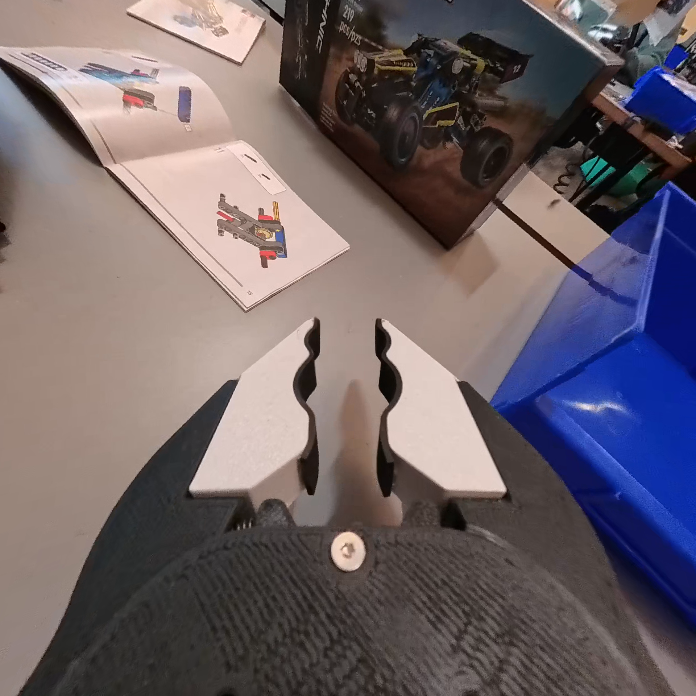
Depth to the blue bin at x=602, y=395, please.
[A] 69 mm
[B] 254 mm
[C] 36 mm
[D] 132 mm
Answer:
B
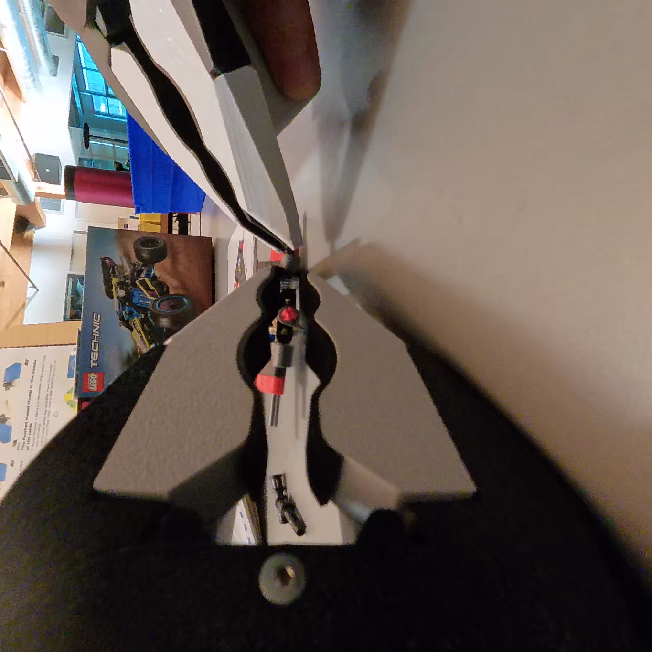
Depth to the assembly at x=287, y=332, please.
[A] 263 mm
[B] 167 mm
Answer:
B
